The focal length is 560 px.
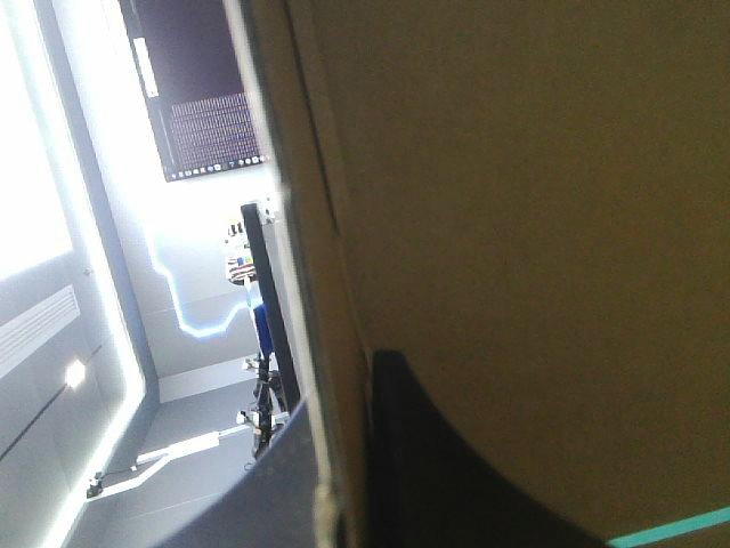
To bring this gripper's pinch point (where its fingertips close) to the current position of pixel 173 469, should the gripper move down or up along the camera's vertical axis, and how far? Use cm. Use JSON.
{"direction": "down", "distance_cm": 121.3}

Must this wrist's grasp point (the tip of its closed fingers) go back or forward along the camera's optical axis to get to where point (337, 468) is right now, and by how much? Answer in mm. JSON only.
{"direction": "back", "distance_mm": 45}

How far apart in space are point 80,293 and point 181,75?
129.2 cm

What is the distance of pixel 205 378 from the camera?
12.358ft

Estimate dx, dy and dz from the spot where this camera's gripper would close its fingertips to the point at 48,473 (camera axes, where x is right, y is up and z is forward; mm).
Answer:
(-1445, -1021, 2517)

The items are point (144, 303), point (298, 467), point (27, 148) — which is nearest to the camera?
point (298, 467)

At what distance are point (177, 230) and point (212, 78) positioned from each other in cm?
95.2

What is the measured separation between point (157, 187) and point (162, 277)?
1.876ft

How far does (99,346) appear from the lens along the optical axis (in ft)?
10.408

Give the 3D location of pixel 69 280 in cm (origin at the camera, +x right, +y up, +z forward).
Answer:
(-154.3, -18.2, 301.3)

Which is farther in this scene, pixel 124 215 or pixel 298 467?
pixel 124 215

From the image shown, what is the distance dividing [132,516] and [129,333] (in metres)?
1.016

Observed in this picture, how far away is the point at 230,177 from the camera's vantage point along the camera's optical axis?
3.349m

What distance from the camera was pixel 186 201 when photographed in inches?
132.60

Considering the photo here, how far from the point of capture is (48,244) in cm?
289.5

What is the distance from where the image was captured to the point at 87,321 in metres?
3.105

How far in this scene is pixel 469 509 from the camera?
0.213ft

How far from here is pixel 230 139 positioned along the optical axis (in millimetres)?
3140

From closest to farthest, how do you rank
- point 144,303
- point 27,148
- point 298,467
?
1. point 298,467
2. point 27,148
3. point 144,303

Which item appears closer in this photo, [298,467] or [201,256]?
[298,467]

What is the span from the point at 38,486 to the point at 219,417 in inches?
46.08

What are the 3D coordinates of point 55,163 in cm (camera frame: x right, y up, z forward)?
(-162.4, 43.7, 303.2)

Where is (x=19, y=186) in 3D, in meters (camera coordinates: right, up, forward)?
(-1.653, 0.288, 2.767)

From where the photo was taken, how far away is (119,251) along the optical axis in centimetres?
337.3

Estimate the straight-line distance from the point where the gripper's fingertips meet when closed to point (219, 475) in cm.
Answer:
334.2

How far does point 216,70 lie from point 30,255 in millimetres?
1303

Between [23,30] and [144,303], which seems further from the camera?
[144,303]
